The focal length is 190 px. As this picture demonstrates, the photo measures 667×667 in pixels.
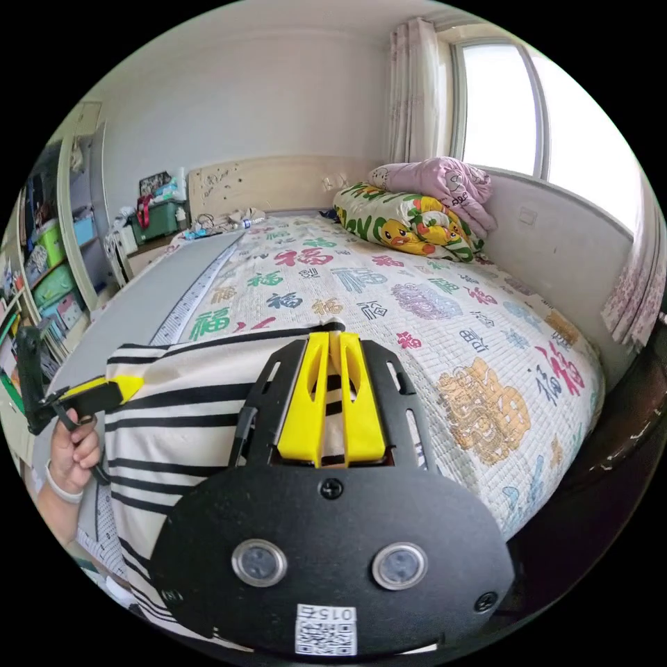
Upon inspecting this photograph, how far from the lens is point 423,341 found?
351 mm

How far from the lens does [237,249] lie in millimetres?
803

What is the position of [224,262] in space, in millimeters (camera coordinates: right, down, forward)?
(-416, -279, 644)

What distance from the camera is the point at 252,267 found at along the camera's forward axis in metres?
0.605

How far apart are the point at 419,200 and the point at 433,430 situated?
2.953ft

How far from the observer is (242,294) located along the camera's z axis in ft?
1.522

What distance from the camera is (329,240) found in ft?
2.910

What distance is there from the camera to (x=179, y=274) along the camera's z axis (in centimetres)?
56.8

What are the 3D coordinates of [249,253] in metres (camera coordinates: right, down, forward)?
(-0.356, -0.354, 0.743)

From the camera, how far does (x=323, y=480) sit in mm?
46

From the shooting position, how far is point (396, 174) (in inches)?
33.25

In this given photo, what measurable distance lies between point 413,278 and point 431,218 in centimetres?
42.3

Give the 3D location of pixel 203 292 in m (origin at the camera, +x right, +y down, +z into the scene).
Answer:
(-0.362, -0.122, 0.467)

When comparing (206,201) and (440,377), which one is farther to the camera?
(206,201)

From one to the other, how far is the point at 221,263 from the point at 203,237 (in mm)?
794

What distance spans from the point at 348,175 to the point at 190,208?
5.216ft

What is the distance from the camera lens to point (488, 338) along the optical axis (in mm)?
375

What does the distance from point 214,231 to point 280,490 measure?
1649mm

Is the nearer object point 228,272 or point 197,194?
point 228,272

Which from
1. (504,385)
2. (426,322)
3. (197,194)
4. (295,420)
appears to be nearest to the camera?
(295,420)

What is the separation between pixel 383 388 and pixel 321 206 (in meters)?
2.074

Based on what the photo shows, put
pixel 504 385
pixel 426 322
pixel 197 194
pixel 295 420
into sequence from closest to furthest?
pixel 295 420, pixel 504 385, pixel 426 322, pixel 197 194

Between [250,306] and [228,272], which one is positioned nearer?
[250,306]
